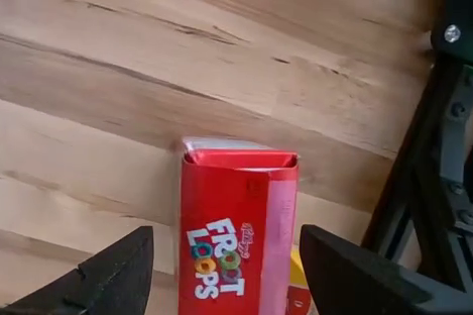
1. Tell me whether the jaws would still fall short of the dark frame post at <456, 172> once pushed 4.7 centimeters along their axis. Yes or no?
Yes
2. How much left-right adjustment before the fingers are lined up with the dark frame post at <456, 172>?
14.5 centimeters to the right
